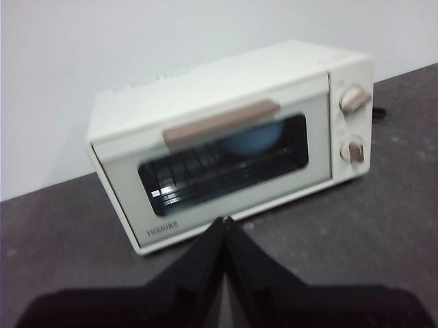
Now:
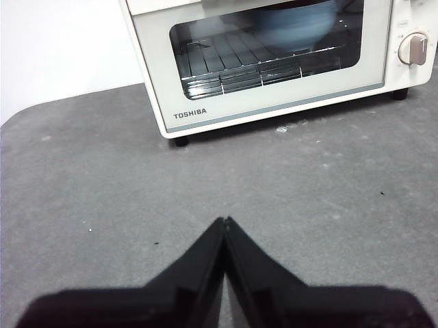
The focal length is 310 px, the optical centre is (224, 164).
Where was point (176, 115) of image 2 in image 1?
[149, 232]
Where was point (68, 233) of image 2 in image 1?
out of view
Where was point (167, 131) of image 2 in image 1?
[140, 246]
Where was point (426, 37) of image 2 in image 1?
[361, 141]
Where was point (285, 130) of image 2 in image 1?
[253, 226]
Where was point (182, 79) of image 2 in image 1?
[152, 200]
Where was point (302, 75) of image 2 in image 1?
[260, 180]
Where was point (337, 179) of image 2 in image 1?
hidden
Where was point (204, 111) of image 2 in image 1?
[175, 223]
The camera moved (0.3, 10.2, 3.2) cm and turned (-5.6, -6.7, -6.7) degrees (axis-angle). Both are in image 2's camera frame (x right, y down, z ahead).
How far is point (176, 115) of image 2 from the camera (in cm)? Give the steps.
In image 1: (149, 232)
Lens distortion: small
Without the rotation = (149, 232) rotated by (5.6, 6.7, 6.7) degrees = (182, 193)
Disparity in y = 193 - 115 = 78 px
Pixels from centre = 193 - 164 = 29 px
Depth = (focal length · move down - pixels from centre · move ahead) / disparity = (310 · 10.2 - 29 · 3.2) / 78 = (3162 - 92.8) / 78 = 3069.2 / 78 = 39.3 cm
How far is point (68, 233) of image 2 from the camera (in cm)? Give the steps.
In image 1: out of view, so can't triangulate
Depth by eye ≈ 31.9 cm
